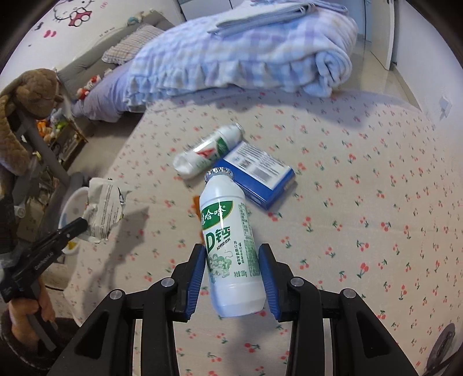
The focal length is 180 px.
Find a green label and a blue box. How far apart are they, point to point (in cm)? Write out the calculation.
Green label: at (214, 213), depth ≈ 12.3 cm
Blue box: at (261, 175), depth ≈ 21.1 cm
Difference in the image plane ≈ 6.2 cm
Depth difference = 21.1 − 12.3 = 8.8 cm
Straight-line distance = √(difference in the image plane² + depth difference²) = √(6.2² + 8.8²) = 10.8 cm
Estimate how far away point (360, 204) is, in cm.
18.6
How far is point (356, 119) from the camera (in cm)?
24.4
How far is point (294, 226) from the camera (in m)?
0.199
